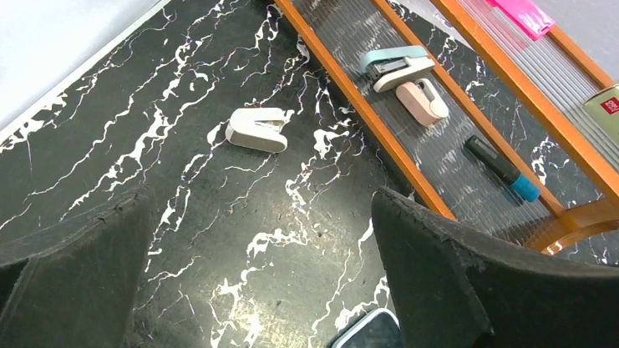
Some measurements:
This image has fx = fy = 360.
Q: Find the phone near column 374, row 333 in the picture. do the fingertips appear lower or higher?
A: The fingertips are higher in the picture.
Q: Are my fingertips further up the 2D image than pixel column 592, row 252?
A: Yes.
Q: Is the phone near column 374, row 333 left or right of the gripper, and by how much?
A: Probably 10.2 centimeters to the right.
